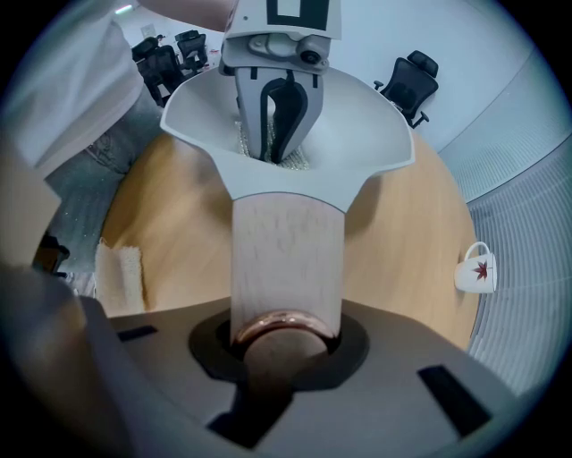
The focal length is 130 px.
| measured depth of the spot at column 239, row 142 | 6.5 inches |
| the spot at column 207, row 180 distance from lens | 6.7 inches |
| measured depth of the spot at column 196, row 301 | 5.1 inches |
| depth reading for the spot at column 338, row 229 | 2.7 inches |
